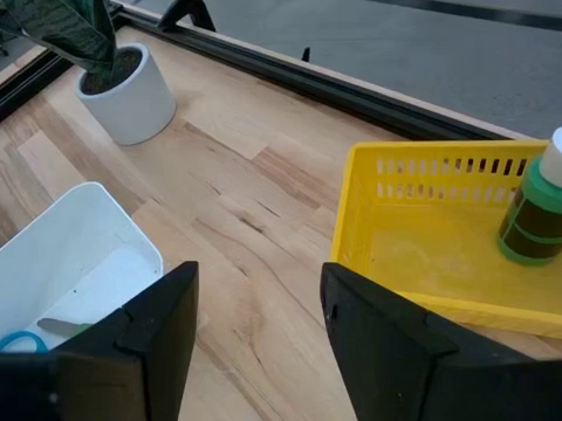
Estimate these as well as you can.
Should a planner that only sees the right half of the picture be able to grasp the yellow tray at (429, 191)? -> yes
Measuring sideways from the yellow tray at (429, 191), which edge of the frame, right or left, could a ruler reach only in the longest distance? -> left
